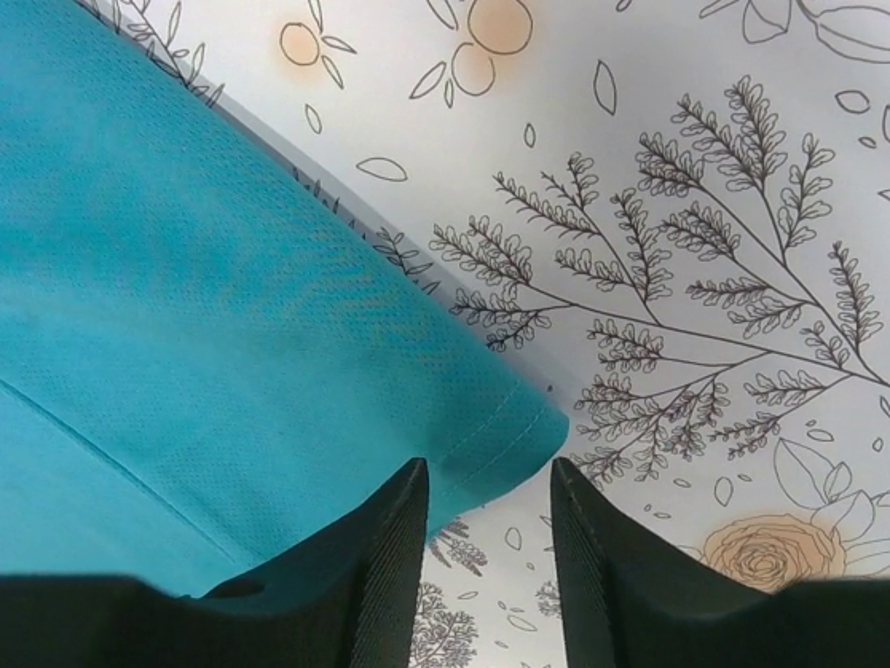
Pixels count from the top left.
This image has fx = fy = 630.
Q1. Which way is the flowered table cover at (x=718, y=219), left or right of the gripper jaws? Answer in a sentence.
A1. Pretty sure it's right.

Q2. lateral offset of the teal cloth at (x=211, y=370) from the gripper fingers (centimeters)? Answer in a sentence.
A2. My estimate is 7.7 centimetres to the left.

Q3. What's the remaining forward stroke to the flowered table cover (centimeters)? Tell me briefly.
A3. The flowered table cover: 3.3 centimetres.

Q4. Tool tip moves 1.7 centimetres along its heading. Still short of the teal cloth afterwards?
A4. Yes

